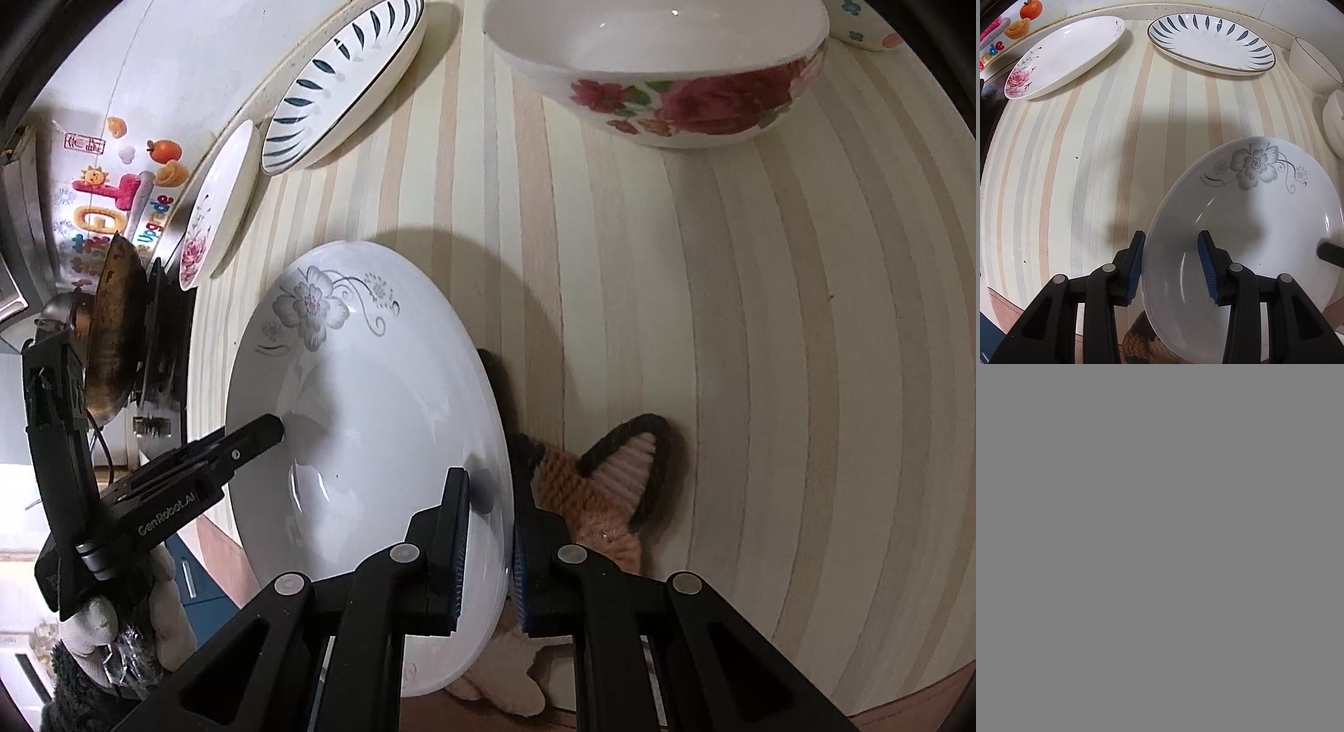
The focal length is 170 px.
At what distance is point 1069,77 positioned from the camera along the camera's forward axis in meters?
0.16

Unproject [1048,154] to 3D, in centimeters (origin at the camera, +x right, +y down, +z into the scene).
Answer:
(-12.3, -3.1, 15.5)

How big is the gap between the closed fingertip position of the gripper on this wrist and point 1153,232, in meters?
0.03

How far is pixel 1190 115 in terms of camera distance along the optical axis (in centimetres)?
16.4

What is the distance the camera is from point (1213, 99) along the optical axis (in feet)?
0.56

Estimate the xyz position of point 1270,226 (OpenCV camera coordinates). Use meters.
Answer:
(0.098, 0.040, 0.130)

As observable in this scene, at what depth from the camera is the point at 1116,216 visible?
14.1 cm

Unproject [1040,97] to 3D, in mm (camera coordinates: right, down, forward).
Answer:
(-174, -121, 177)

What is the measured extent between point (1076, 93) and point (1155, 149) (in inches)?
5.13

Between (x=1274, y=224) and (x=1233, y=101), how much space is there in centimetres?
14.0

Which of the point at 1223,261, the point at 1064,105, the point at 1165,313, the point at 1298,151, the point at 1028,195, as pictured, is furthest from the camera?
the point at 1064,105

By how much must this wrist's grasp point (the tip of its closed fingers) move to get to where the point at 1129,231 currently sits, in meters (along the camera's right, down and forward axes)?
(-0.034, 0.000, 0.009)

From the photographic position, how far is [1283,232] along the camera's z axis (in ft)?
0.42

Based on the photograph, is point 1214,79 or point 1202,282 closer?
point 1202,282

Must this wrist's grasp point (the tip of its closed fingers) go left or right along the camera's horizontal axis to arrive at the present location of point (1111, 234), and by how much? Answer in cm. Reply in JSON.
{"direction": "left", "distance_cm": 4.9}

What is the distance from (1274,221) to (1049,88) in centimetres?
29.1

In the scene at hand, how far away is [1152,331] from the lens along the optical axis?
106mm

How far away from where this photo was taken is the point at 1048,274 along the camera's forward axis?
0.13 meters

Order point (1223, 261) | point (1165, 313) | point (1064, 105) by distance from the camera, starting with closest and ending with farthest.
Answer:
point (1223, 261), point (1165, 313), point (1064, 105)

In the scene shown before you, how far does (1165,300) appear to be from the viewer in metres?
0.10

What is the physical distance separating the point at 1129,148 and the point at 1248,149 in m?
0.10

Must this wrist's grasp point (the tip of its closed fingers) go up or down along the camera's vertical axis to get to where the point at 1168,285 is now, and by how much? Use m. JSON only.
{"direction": "down", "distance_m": 0.035}

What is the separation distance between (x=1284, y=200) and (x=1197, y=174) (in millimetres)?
98

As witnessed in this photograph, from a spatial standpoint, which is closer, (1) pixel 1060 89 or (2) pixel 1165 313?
(2) pixel 1165 313

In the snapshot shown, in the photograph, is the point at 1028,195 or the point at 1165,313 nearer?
the point at 1165,313

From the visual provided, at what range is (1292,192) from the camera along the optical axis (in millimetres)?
134

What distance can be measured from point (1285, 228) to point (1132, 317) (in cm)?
16.6
